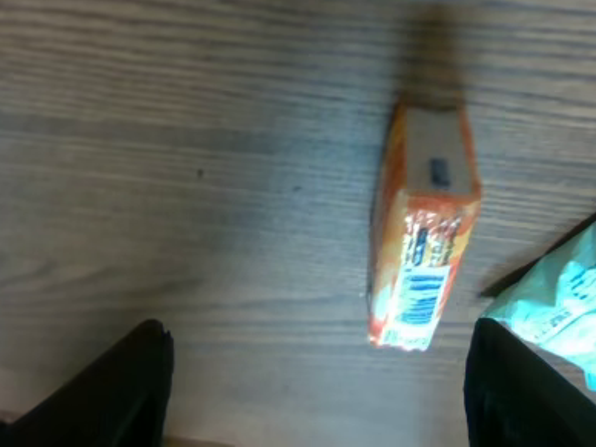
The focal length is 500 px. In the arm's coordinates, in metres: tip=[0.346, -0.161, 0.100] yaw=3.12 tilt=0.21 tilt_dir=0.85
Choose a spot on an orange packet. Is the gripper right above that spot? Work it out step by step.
Orange packet: pixel (429, 191)
Where the gripper would land: (349, 97)
Error right in the picture ≈ 0.026 m
Error up in the picture ≈ -0.001 m
Picture right, in the arm's axes = (cos(yaw), sin(yaw)) = (cos(3.12), sin(3.12)) = (-1.000, 0.022)
Picture up, in the arm's axes = (-sin(yaw), cos(yaw)) = (-0.022, -1.000)
Move = error right * picture right + error up * picture up = 0.026 * (-1.000, 0.022) + (-0.001) * (-0.022, -1.000) = (-0.026, 0.002) m
Target = tip + move = (0.346, -0.161) + (-0.026, 0.002) = (0.320, -0.159) m
Distance to move = sqrt((-0.026)^2 + 0.002^2) = 0.026 m
Lined up (within 0.02 m)? 0.026 >= 0.02, so no
